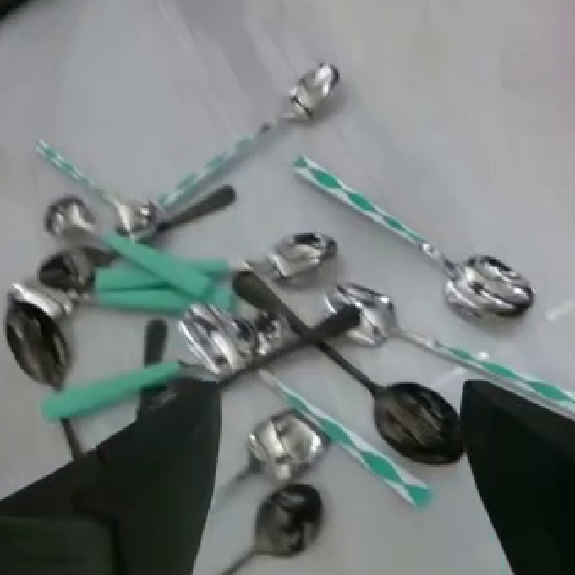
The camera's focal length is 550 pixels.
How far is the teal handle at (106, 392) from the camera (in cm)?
41.8
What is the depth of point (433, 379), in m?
0.352
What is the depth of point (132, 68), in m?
0.512
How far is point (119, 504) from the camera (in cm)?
6.0
